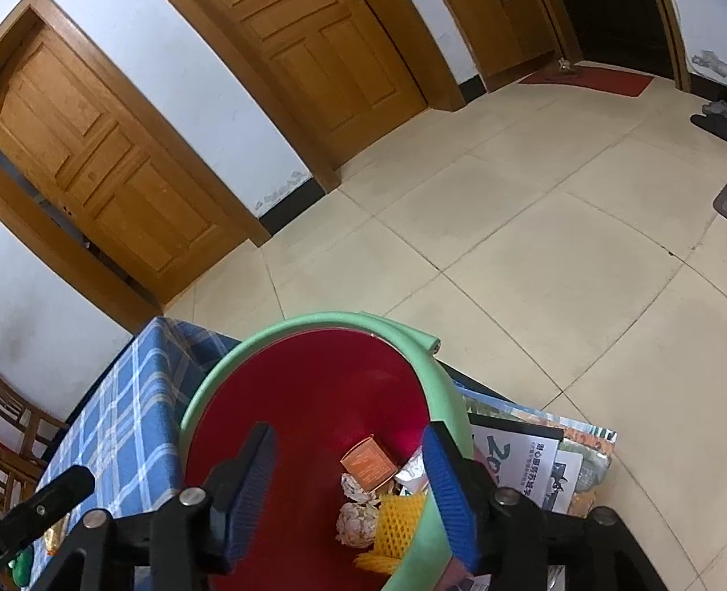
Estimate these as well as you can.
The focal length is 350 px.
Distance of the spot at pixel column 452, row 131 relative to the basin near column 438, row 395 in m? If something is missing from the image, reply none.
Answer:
My estimate is 1.74 m.
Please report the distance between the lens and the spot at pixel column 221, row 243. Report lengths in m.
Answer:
About 1.90 m.
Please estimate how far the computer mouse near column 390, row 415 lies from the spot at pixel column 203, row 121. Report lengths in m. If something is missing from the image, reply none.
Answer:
none
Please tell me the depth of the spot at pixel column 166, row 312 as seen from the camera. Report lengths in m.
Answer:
Depth: 1.95 m.
